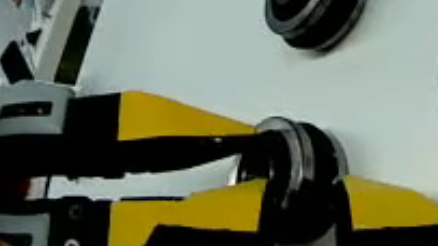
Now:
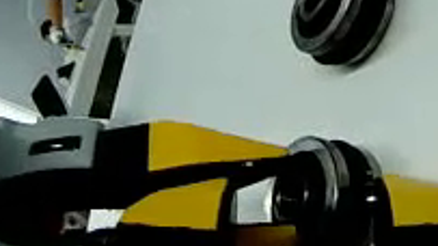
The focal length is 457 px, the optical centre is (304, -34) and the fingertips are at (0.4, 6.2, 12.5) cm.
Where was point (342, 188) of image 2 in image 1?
[307, 169]
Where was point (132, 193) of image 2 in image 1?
[103, 159]
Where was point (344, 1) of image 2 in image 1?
out of view
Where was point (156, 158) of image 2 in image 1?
[126, 128]
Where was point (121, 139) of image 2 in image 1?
[92, 107]
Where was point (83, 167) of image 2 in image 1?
[53, 133]
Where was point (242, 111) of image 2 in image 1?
[210, 86]
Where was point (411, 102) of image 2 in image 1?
[378, 91]
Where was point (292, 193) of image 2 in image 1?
[257, 171]
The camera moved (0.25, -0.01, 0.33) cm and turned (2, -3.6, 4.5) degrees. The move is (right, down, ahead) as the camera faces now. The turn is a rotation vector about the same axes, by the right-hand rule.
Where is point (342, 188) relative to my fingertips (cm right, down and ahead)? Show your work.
In image 1: (307, 169)
Lens distortion: too large to triangulate
Estimated depth ≈ 11.9 cm
Right of the camera ≈ 1.1 cm
Down from the camera ≈ 6.3 cm
Offset = (right, down, depth) - fingertips = (1.1, 6.3, 11.9) - (0.4, 6.2, 12.5) = (0.7, 0.1, -0.6) cm
Is that point where the fingertips would close? yes
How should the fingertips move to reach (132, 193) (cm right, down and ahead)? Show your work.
In image 1: (103, 159)
Lens distortion: too large to triangulate
Estimated depth ≈ 13.3 cm
Right of the camera ≈ -5.8 cm
Down from the camera ≈ 7.6 cm
Offset = (right, down, depth) - fingertips = (-5.8, 7.6, 13.3) - (0.4, 6.2, 12.5) = (-6.2, 1.4, 0.8) cm
Is that point where the fingertips would close? no
